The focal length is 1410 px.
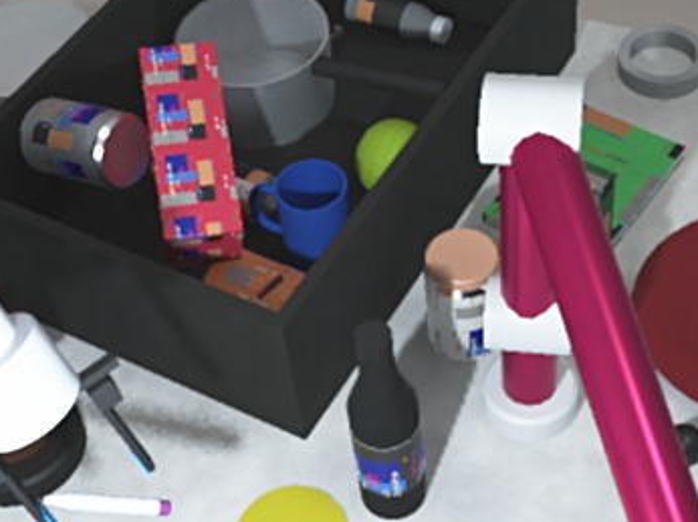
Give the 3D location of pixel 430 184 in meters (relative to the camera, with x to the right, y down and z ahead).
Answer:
(0.079, -0.075, 1.373)

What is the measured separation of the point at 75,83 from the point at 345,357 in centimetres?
41.7

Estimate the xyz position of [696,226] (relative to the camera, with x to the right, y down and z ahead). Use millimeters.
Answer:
(354, -35, 1424)

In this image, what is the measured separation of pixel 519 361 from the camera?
4.033ft

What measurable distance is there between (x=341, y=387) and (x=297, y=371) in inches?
4.47

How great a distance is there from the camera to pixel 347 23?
1697 mm

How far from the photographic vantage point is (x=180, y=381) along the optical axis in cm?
136.7

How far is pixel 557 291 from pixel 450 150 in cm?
41.9

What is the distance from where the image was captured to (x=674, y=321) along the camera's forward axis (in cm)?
135.5

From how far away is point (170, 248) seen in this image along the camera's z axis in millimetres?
1296

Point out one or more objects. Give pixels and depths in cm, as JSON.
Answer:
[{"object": "pot", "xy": [275, 49], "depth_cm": 167.1}, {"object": "plate", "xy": [11, 45], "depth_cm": 172.4}, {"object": "bottle", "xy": [386, 428], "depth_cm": 114.6}]

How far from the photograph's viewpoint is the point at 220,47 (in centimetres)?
165.0

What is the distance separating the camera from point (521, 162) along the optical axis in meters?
1.029

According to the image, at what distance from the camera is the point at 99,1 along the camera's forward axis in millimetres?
1772
